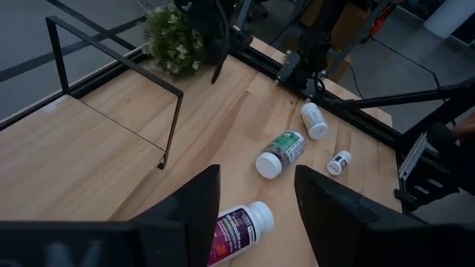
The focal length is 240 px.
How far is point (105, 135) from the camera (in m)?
0.38
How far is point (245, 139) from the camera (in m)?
0.54
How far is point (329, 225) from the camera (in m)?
0.08
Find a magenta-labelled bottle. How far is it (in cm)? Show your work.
Position in the image: (239, 225)
Endpoints: (226, 210), (244, 250)
Size in the image = √((244 - 226)² + (250 - 210)²) = 44 px
Real size ≈ 6.2 cm
Distance = focal length · real size / size in the image = 240 · 6.2 / 44 = 33.8 cm
